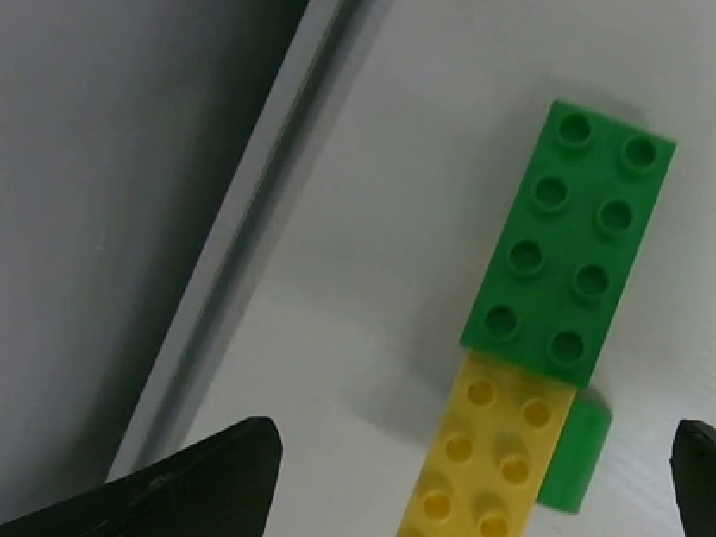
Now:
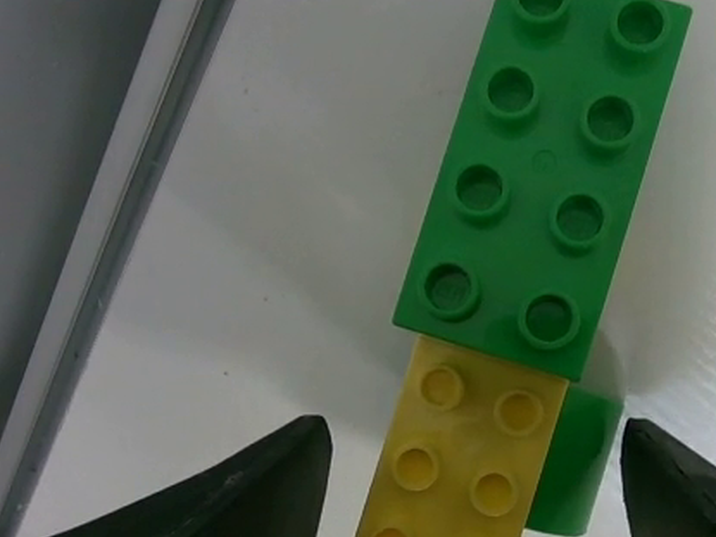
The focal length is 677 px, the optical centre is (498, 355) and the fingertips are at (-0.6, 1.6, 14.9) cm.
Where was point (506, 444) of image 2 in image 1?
[526, 435]
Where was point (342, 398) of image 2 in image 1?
[400, 412]
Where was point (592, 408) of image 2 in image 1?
[591, 414]
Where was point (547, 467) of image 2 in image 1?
[556, 454]
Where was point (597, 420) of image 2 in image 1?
[594, 424]
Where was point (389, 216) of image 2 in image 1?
[442, 276]
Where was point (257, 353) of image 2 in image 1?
[336, 381]
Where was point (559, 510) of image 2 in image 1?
[563, 490]
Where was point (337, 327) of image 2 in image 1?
[399, 359]
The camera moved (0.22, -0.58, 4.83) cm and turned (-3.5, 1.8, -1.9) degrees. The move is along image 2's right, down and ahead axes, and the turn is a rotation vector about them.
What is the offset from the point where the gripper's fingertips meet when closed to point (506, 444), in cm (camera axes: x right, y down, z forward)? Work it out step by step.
Match in image 1: (526, 435)
Lens distortion: small
With the camera's turn undone = (526, 435) rotated by (3.5, -1.8, 1.9) degrees = (503, 394)
Shift in y = 394 - 444 = -50 px
Pixels from centre = 394 - 355 = 39 px
Depth = (focal length * move down - pixels from centre * move ahead) / shift = (677 * (-0.58) - 39 * 4.83) / (-50) = (-392.66 - 188.37) / (-50) = -581.03 / (-50) = 11.6 cm
Right of the camera = (x - centre x) * depth / focal length = (506 - 498) * 11.6 / 677 = 0.1 cm
Down from the camera = (y - centre y) * depth / focal length = (444 - 355) * 11.6 / 677 = 1.5 cm
From the fingertips = (right, down, depth) - fingertips = (0.1, 1.5, 11.6) - (-0.6, 1.6, 14.9) = (0.7, -0.1, -3.3) cm
Would closing now pinch that exact spot? no
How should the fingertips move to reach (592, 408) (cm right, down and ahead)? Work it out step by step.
Match in image 1: (591, 414)
Lens distortion: small
With the camera's turn undone = (591, 414) rotated by (3.5, -1.8, 1.9) degrees = (568, 375)
Shift in y = 375 - 408 = -33 px
Pixels from centre = 375 - 355 = 20 px
Depth = (focal length * move down - pixels from centre * move ahead) / shift = (677 * (-0.58) - 20 * 4.83) / (-33) = (-392.66 - 96.6) / (-33) = -489.26 / (-33) = 14.8 cm
Right of the camera = (x - centre x) * depth / focal length = (592 - 498) * 14.8 / 677 = 2.1 cm
Down from the camera = (y - centre y) * depth / focal length = (408 - 355) * 14.8 / 677 = 1.2 cm
From the fingertips = (right, down, depth) - fingertips = (2.1, 1.2, 14.8) - (-0.6, 1.6, 14.9) = (2.7, -0.4, -0.1) cm
Would closing now pinch that exact spot? maybe
